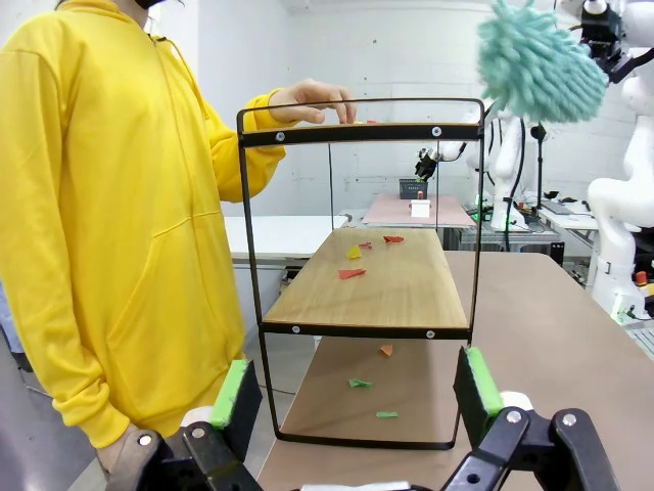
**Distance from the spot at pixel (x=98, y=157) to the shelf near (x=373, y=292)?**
35.5 centimetres

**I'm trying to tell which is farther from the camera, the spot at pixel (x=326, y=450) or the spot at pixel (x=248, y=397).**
the spot at pixel (x=326, y=450)

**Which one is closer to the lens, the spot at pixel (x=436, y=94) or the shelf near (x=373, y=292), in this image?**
the shelf near (x=373, y=292)

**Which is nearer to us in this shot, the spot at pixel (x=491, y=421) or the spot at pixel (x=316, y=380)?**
the spot at pixel (x=491, y=421)

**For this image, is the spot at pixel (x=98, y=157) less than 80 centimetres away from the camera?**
yes

